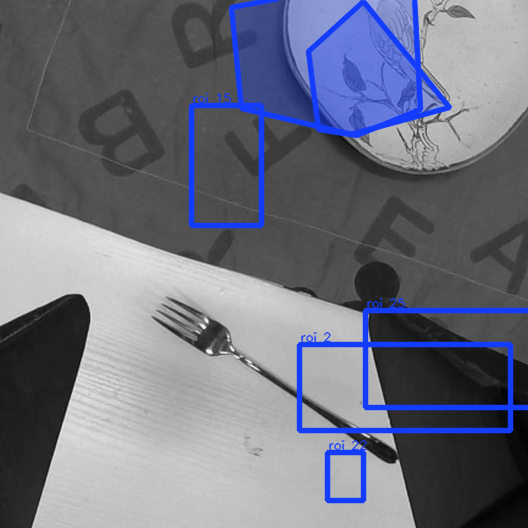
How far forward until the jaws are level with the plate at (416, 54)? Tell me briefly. Something like 26.0 centimetres.
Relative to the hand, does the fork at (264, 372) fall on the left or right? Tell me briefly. My answer: right.
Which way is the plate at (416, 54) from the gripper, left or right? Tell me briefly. Easy: right.
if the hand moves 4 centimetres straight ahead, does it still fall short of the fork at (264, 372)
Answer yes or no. Yes
